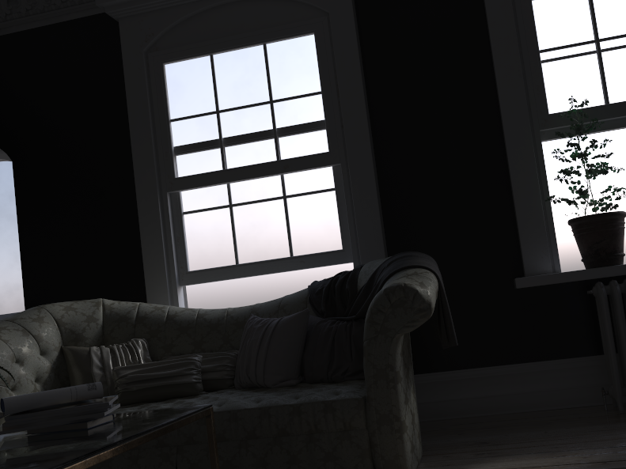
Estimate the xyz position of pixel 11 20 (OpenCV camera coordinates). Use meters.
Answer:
(-2.48, -1.76, 5.96)

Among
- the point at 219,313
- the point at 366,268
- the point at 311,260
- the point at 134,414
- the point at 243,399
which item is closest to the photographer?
the point at 134,414

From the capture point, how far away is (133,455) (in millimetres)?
3657

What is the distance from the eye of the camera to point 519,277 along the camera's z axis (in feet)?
14.9

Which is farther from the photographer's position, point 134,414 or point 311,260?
point 311,260

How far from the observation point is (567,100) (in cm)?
476

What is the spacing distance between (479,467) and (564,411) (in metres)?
1.45

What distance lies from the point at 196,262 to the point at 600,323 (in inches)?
115

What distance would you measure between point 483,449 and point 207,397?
1.56 metres

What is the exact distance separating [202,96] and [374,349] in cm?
286

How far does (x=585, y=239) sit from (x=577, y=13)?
5.20 feet

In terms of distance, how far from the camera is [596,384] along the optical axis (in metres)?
4.61

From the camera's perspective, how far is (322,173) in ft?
17.1

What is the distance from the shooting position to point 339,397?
343 cm

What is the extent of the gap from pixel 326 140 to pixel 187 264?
1.42 metres

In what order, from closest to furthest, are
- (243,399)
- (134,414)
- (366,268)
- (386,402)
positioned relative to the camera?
1. (134,414)
2. (386,402)
3. (243,399)
4. (366,268)

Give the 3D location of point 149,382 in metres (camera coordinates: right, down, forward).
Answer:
(-0.95, 0.87, 4.15)

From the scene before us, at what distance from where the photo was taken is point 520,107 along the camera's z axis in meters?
4.78

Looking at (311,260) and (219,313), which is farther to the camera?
(311,260)

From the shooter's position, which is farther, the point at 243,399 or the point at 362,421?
the point at 243,399

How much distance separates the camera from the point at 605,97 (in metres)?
4.69

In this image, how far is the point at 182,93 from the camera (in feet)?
18.0

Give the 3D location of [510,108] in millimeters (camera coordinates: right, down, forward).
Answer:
(1359, -868, 4795)
